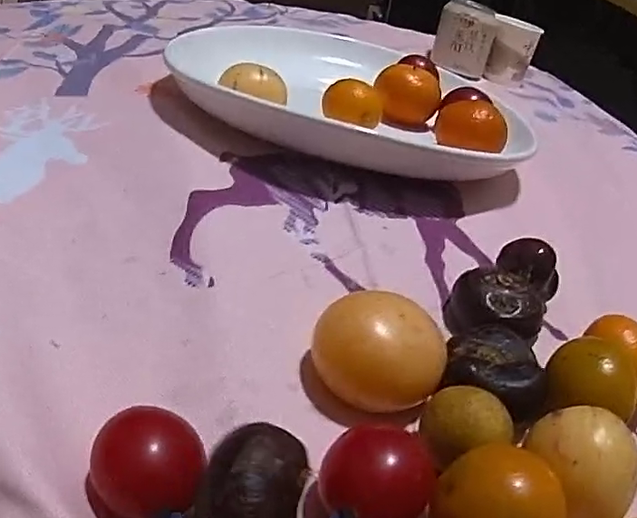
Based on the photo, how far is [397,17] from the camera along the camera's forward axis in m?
1.346

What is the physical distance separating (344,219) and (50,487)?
0.186m

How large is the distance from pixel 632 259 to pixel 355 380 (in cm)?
25.9

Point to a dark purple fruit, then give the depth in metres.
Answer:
(244,512), 0.102 metres

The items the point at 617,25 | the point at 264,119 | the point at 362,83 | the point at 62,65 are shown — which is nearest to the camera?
the point at 264,119

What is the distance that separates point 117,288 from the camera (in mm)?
195

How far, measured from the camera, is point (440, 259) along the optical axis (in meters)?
0.264

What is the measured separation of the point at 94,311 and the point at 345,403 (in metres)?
0.091

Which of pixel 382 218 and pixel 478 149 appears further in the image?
pixel 478 149

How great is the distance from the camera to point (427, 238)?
10.90 inches

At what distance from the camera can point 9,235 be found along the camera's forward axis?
201mm

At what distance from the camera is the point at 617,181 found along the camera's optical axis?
1.483ft

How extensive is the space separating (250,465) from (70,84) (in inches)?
13.74

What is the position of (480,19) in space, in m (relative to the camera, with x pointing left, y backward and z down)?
(-0.188, -0.583, -0.282)

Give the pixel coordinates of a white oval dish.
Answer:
(226, 63)

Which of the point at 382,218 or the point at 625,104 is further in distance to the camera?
the point at 625,104

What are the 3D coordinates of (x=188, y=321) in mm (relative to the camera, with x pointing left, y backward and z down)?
(45, -188, 21)

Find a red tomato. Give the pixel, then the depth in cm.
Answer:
[146,462], 11.6 cm

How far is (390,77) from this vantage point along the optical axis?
37.3 centimetres

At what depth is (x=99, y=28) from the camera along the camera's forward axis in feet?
1.613
